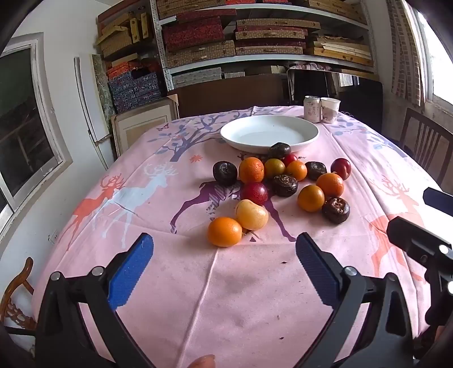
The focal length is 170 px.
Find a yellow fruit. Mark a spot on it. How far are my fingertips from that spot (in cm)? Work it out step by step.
Where the fingertips would meet: at (223, 231), depth ~ 13.1 cm
Yellow fruit: at (251, 214), depth ~ 20.0 cm
Ahead = object depth - fingertip depth = 20.0 - 13.1 = 6.9 cm
Right of the fingertips ~ 3.2 cm
Down from the fingertips ~ -0.2 cm
Distance = sqrt(ahead**2 + right**2 + down**2) = sqrt(6.9**2 + 3.2**2 + (-0.2)**2) = 7.6 cm
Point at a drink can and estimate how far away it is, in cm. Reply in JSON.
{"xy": [312, 109], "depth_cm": 49.1}
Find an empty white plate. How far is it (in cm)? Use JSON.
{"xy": [269, 133], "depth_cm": 45.7}
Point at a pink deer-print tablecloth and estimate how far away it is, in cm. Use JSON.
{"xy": [198, 283], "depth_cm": 16.6}
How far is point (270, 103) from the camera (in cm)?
120.0
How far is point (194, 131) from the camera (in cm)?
57.7
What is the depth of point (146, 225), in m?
0.25
